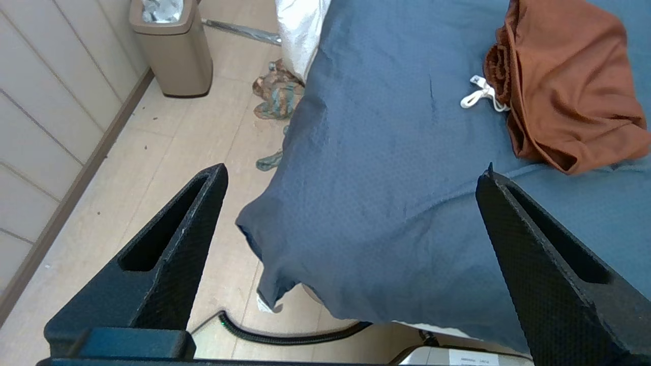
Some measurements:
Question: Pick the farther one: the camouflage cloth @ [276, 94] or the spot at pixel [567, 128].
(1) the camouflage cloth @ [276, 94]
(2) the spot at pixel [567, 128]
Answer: 1

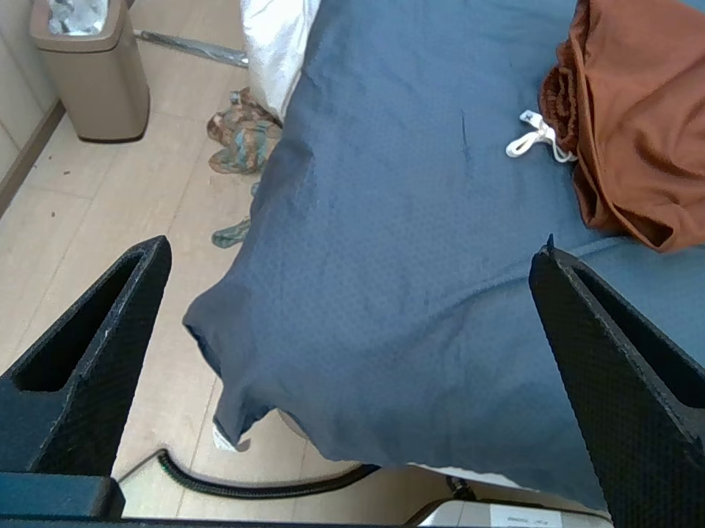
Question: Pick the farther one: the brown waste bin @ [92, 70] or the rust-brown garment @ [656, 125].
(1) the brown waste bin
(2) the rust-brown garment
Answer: 1

